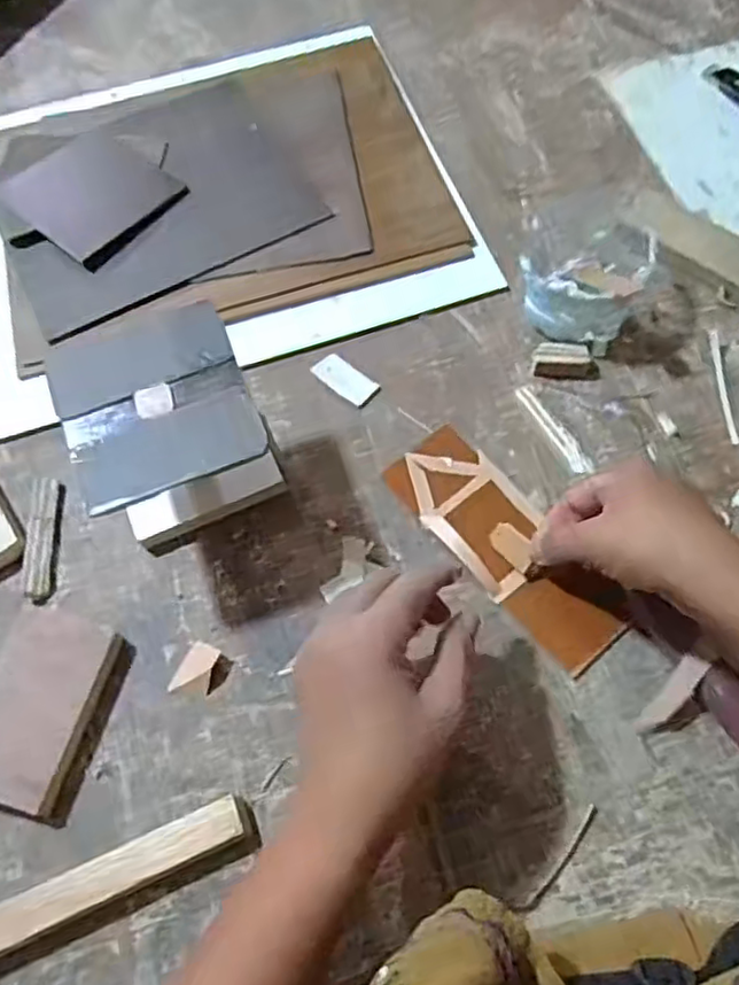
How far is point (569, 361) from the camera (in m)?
0.497
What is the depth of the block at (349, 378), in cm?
52.0
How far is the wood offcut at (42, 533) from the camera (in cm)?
47.2
